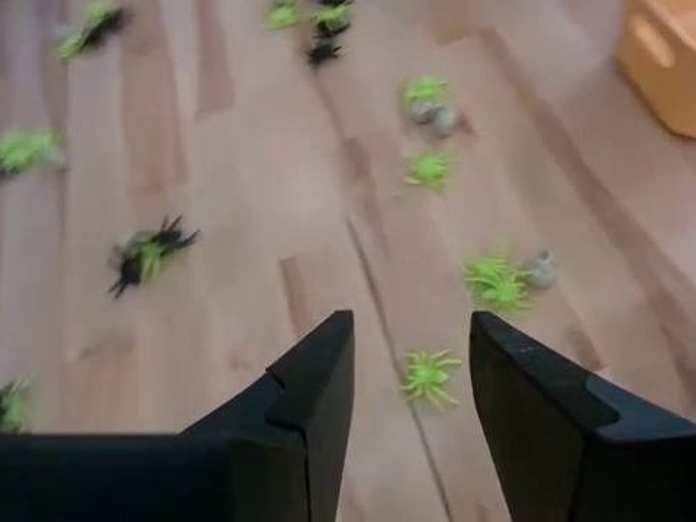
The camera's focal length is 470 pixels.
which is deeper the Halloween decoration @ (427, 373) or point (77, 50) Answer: point (77, 50)
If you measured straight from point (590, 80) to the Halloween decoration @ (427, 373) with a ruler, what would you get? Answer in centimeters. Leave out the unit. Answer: 19.5
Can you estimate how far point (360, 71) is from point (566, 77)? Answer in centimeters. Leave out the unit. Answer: 12.9
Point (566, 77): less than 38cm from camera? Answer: Yep
